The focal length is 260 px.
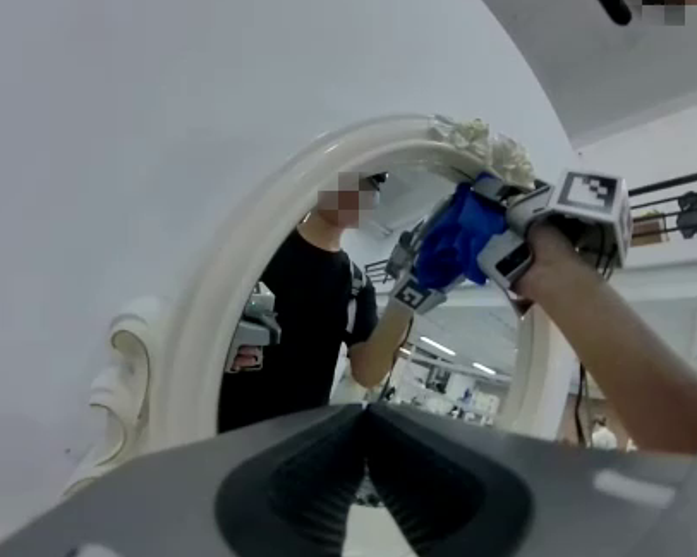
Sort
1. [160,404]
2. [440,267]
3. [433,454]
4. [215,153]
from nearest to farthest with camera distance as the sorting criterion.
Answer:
[433,454] → [160,404] → [215,153] → [440,267]

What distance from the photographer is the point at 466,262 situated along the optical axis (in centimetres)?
29.3

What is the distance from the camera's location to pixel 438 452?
2.59 inches

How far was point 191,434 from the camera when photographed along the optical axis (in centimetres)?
16.5

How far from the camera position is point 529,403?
363mm

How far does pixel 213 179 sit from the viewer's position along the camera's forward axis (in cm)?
20.0

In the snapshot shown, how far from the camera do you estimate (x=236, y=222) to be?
7.65 inches

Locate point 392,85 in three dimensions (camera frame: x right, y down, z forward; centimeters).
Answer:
(5.5, -24.9, 28.5)

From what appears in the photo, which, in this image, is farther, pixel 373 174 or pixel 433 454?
pixel 373 174

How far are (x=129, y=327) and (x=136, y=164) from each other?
0.134 metres

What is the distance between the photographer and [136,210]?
175 millimetres

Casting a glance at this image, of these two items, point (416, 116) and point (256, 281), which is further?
point (416, 116)

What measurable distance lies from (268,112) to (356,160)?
98mm

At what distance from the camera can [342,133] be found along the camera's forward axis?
234mm

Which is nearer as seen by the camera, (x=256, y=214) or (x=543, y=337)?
(x=256, y=214)

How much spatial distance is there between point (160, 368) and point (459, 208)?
0.366 metres

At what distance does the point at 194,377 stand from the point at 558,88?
4.709 metres

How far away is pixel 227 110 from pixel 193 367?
222 mm

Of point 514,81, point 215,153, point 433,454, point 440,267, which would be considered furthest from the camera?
point 514,81

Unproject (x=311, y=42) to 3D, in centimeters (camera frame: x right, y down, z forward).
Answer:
(-4.6, -28.2, 24.4)

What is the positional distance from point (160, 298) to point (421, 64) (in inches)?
17.90

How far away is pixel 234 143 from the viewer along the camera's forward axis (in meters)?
0.206

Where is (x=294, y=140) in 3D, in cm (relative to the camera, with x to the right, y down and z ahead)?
(-5.2, -13.1, 22.5)
